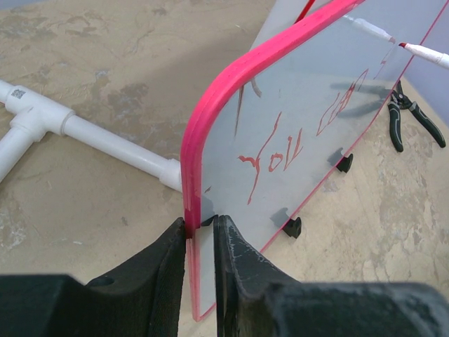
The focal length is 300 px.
Measured against the claw, the marker at <442, 59> lies right.
Along the tool axis, the marker at <442, 59> sits beyond the tool tip by 14.8 centimetres.
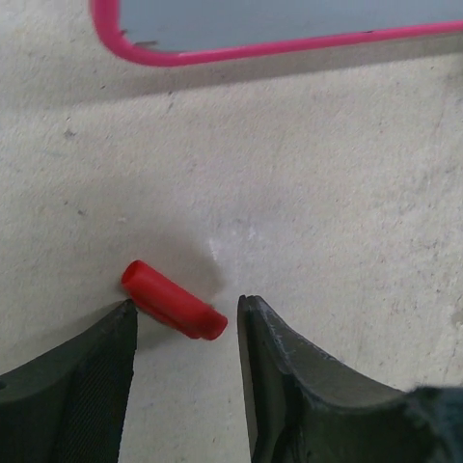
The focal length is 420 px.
Measured against the claw, the small red marker cap lies left.
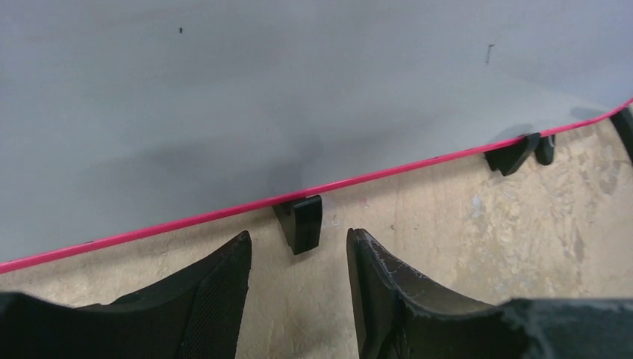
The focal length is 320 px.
Measured against the claw, the whiteboard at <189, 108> lies left.
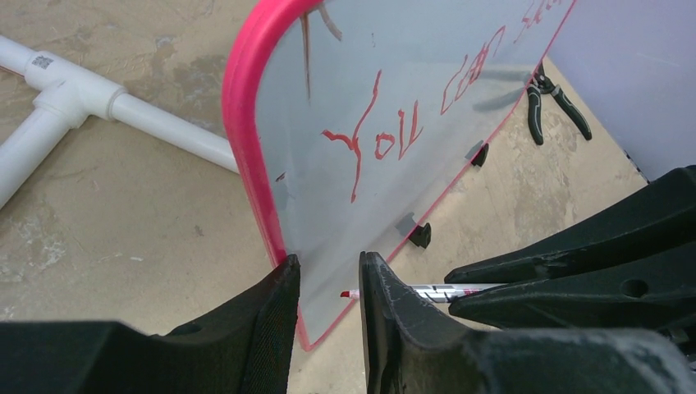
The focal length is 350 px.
Measured against the claw, the white pipe at <167, 127> lies left.
